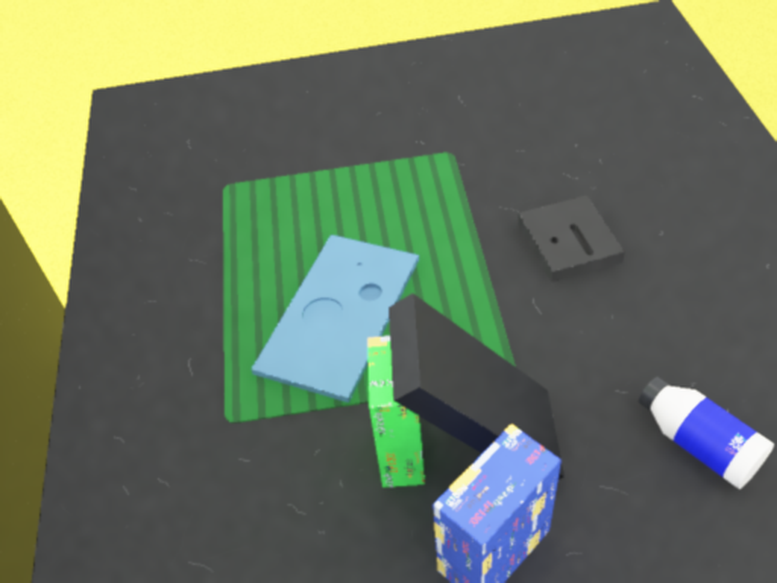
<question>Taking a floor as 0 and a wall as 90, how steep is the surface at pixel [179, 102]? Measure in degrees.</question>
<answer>0</answer>
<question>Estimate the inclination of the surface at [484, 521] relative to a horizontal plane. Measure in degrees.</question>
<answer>0</answer>
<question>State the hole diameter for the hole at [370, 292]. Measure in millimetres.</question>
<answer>25</answer>
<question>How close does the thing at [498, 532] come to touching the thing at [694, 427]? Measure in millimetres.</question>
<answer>139</answer>
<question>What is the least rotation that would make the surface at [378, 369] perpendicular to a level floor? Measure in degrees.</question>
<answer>90</answer>
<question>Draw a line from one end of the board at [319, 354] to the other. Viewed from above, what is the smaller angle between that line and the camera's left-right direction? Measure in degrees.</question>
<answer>69</answer>
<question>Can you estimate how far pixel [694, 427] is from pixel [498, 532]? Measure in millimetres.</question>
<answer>235</answer>
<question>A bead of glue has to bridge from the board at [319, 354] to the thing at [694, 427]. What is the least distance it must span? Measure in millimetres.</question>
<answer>264</answer>
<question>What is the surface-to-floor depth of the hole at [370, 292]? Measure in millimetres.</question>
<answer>7</answer>
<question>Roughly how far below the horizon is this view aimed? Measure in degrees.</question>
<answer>49</answer>
